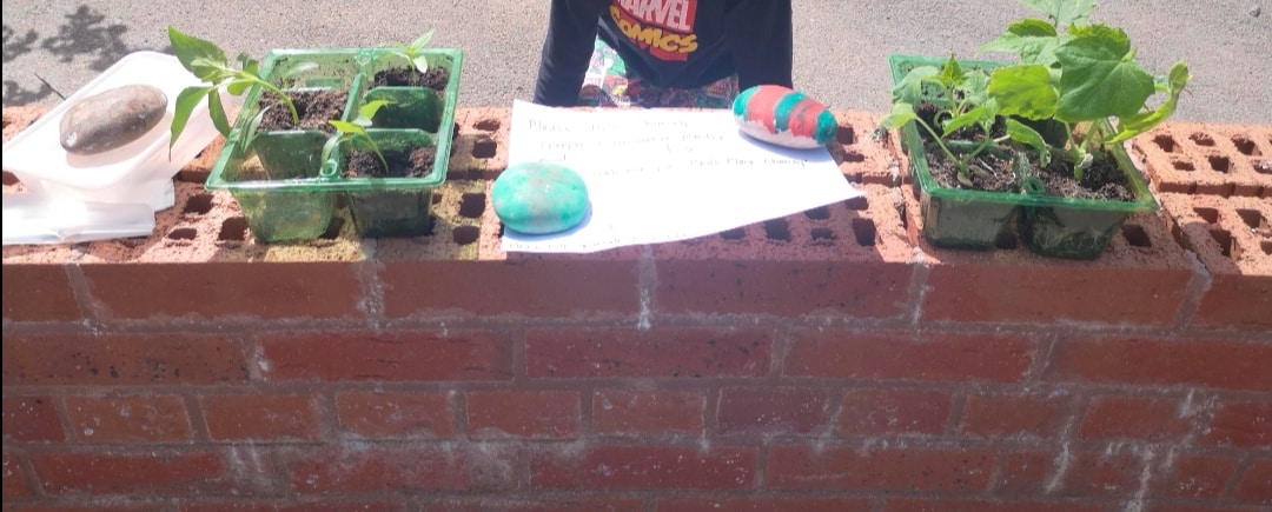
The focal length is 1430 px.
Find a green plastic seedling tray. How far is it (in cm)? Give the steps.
Position in the image: (1013, 207)
Edges: (903, 146), (1110, 235)
Apparent size = sqrt((1110 - 903)^2 + (235 - 146)^2) = 225 px
Physical size ≈ 17.6 cm
Depth = focal length * physical size / apparent size = 1430 * 17.6 / 225 = 111.9 cm
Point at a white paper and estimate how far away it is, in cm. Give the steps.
Position in the image: (667, 175)
Edges: (509, 163), (860, 191)
Apparent size = sqrt((860 - 509)^2 + (191 - 163)^2) = 352 px
Physical size ≈ 29.1 cm
Depth = focal length * physical size / apparent size = 1430 * 29.1 / 352 = 118.2 cm
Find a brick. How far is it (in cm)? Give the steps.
Position in the image: (229, 290)
Edges: (90, 287), (362, 292)
Apparent size = sqrt((362 - 90)^2 + (292 - 287)^2) = 272 px
Physical size ≈ 21.6 cm
Depth = focal length * physical size / apparent size = 1430 * 21.6 / 272 = 113.6 cm
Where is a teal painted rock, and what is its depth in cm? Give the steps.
Position in the image: (540, 198)
Edges: (491, 195), (587, 200)
Apparent size = sqrt((587 - 491)^2 + (200 - 195)^2) = 96 px
Physical size ≈ 7.4 cm
Depth = focal length * physical size / apparent size = 1430 * 7.4 / 96 = 110.2 cm
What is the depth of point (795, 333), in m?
1.182
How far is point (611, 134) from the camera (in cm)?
124.4
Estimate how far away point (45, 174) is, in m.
1.134
